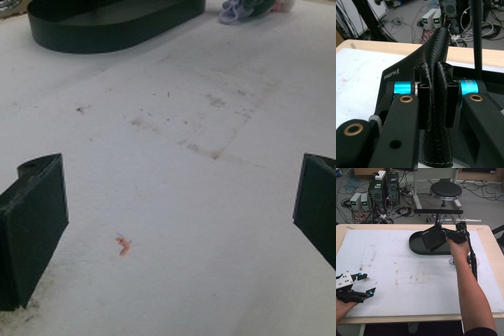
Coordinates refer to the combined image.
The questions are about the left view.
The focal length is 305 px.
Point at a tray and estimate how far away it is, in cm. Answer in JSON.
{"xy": [117, 24], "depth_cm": 33.5}
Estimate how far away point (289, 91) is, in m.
0.296
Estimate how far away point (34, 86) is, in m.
0.291
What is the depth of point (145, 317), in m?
0.131
